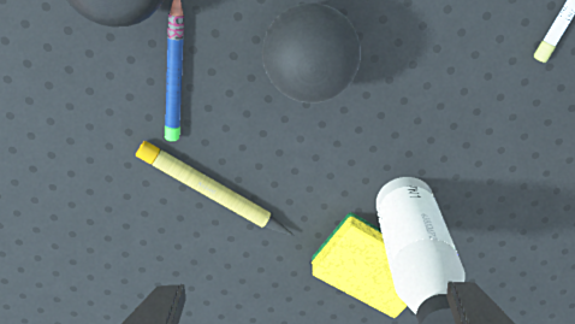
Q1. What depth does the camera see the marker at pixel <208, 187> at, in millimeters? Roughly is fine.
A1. Its depth is about 448 millimetres.

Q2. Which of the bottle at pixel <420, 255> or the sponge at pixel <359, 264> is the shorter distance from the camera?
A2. the bottle

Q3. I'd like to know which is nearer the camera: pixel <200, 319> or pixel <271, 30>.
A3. Pixel <271, 30> sits closer.

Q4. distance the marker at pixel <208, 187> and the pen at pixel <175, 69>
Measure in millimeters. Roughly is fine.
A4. 97 millimetres or so.

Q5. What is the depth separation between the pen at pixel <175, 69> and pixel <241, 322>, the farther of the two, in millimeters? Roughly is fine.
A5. Looks like 123 millimetres.

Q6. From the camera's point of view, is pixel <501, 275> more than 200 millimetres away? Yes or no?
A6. Yes

